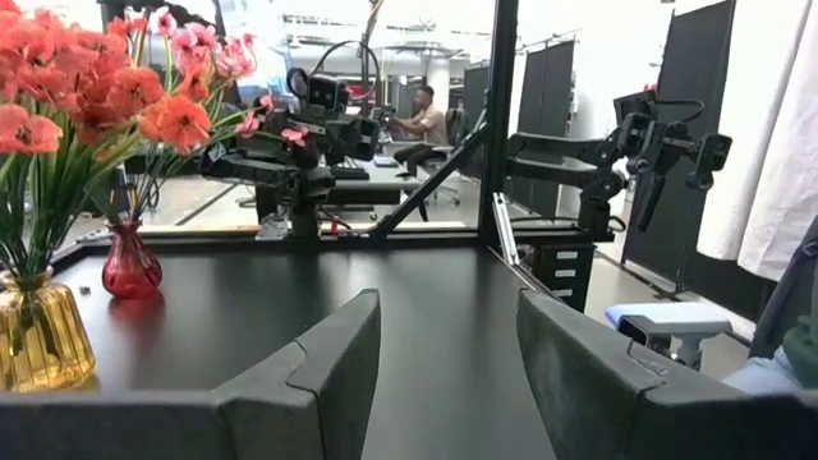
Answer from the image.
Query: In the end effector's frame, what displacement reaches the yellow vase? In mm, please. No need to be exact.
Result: left: 338 millimetres, down: 172 millimetres and forward: 209 millimetres
